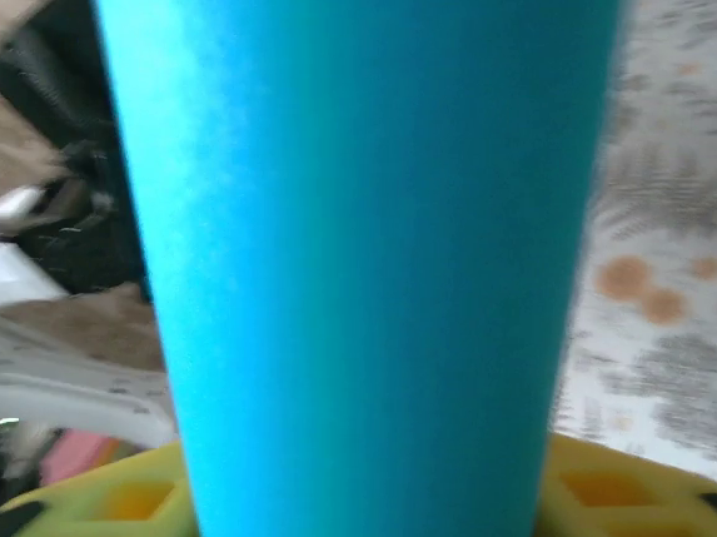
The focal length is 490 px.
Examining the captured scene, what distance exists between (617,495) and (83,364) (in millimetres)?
462

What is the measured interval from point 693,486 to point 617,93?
0.528 meters

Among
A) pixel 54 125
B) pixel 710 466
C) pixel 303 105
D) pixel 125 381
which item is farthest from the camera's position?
pixel 125 381

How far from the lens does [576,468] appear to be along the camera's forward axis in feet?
0.234

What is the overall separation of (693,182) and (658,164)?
0.039 metres

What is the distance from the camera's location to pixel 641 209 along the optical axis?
1.328 feet

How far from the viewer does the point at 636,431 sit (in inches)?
12.64

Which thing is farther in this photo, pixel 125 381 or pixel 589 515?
pixel 125 381

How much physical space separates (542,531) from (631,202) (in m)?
0.423

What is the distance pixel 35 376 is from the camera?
40.6cm

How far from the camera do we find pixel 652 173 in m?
0.416

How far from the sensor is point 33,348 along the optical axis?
0.425 m

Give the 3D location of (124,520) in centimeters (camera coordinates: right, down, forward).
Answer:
(-3.2, 3.4, 6.6)

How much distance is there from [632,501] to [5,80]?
0.912 ft

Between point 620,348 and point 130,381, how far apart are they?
16.10 inches

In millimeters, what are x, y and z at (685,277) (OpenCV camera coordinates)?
(238, 6, 350)

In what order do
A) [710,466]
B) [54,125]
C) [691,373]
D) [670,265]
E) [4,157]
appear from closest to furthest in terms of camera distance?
[54,125]
[710,466]
[691,373]
[670,265]
[4,157]

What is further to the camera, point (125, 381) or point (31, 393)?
point (125, 381)

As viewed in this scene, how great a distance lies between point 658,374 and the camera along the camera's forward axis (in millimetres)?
329

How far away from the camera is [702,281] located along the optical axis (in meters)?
0.340

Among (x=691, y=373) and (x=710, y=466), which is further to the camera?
(x=691, y=373)

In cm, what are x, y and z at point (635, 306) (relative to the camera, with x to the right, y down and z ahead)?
(21.0, 2.8, 36.7)

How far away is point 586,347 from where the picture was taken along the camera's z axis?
378mm
